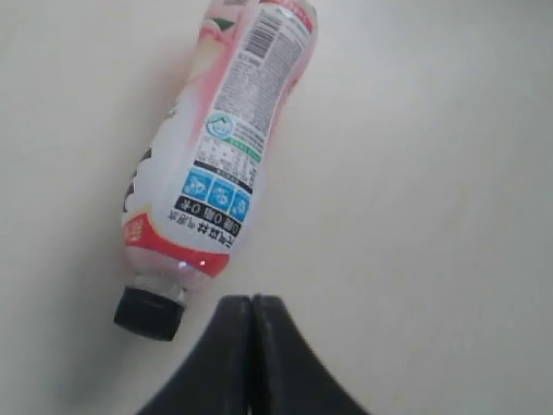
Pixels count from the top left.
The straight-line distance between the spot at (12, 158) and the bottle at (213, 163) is 11.2 cm.
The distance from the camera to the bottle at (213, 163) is 25.1 cm.
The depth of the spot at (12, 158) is 27.6 cm.
